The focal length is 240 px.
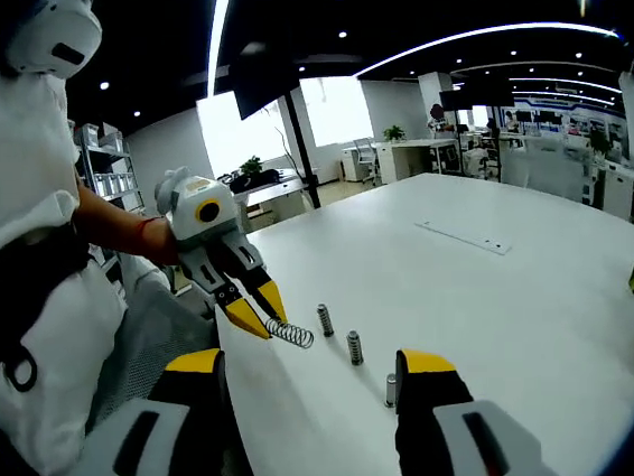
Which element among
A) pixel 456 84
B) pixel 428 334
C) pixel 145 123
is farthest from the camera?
pixel 456 84

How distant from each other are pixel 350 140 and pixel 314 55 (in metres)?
2.163

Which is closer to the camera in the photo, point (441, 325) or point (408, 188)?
point (441, 325)

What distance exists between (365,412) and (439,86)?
6366 millimetres

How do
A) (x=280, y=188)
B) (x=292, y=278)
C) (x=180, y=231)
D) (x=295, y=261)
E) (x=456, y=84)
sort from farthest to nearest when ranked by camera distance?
(x=456, y=84), (x=280, y=188), (x=295, y=261), (x=292, y=278), (x=180, y=231)

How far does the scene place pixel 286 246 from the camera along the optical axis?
70.5cm

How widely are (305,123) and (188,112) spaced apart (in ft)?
8.155

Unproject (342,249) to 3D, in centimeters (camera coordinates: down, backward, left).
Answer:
(2.9, -60.4, -6.5)

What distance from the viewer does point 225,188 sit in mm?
229

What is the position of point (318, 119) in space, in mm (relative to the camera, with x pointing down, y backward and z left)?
(-2627, -4772, -47)

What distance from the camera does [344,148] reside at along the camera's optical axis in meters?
5.163

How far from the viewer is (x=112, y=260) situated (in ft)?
5.128

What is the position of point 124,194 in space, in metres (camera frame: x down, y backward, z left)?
(-0.555, -2.166, 2.352)

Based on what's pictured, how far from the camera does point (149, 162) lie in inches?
144.29

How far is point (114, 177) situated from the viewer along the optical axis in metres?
1.914

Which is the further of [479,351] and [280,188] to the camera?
[280,188]

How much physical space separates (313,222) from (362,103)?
17.574 feet

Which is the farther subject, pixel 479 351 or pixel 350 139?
pixel 350 139

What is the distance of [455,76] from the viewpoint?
446.4 centimetres

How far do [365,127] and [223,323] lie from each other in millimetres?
5727

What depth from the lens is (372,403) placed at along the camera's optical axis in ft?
0.726

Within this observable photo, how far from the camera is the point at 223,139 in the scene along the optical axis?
13.494 feet

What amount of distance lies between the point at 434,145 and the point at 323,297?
3710 mm
